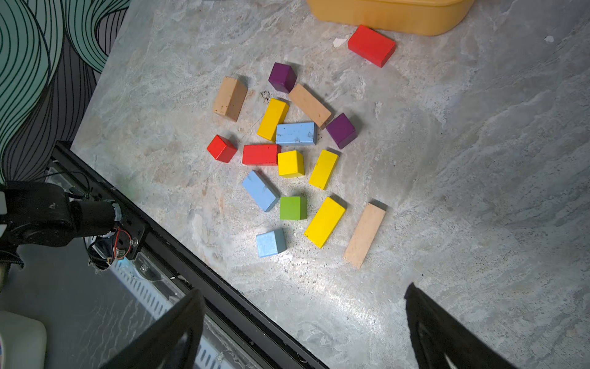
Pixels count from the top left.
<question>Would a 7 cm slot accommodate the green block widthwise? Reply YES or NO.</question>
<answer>YES</answer>
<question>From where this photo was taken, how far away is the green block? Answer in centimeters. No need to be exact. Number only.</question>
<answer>29</answer>
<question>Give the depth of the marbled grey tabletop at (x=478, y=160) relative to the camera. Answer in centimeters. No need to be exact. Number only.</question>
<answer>25</answer>
